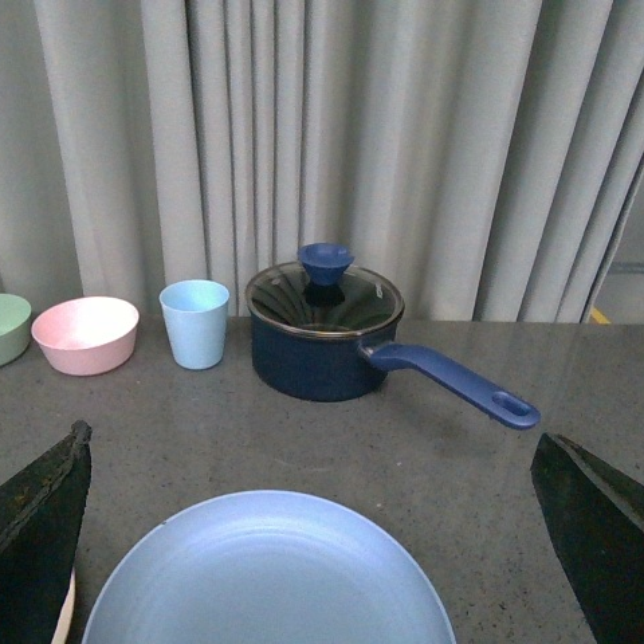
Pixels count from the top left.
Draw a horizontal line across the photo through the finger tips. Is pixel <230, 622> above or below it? In the photo, pixel <230, 622> is below the finger tips.
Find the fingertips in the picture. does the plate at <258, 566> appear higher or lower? The plate at <258, 566> is lower in the picture.
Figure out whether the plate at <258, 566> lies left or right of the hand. The answer is left.
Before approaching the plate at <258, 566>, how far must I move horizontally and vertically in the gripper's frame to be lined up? You'd move 1.2 cm left and 27.5 cm down.
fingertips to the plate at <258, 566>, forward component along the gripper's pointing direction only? 17.3 cm.
